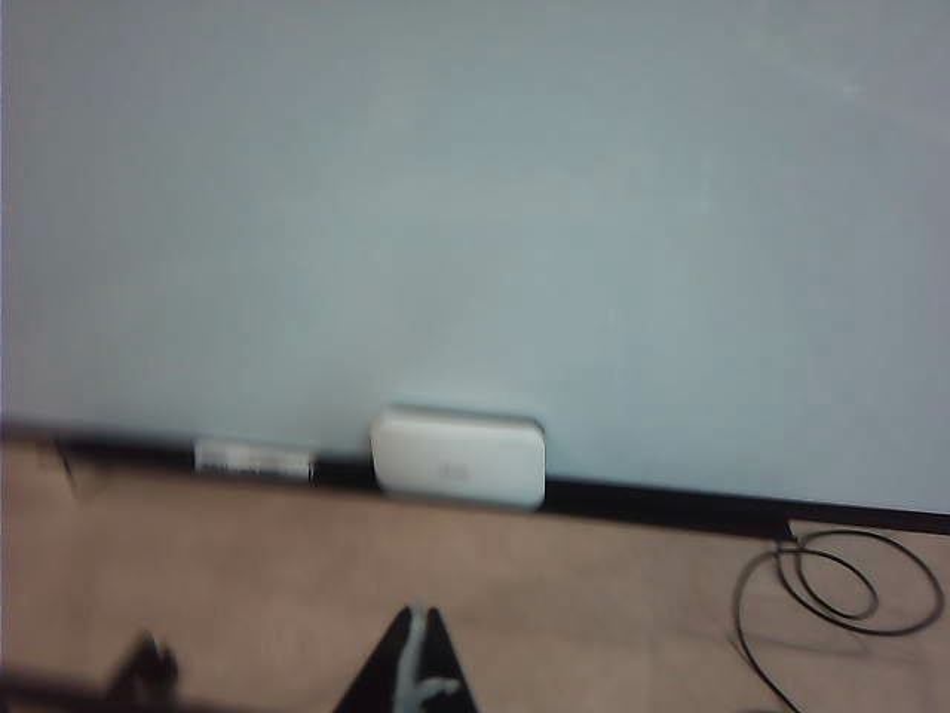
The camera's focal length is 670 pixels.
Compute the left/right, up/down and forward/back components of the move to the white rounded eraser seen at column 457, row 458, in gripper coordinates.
16 mm left, 229 mm down, 305 mm forward

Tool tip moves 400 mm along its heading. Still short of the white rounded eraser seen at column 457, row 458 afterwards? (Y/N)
N

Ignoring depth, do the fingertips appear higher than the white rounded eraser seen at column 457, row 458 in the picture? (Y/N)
N

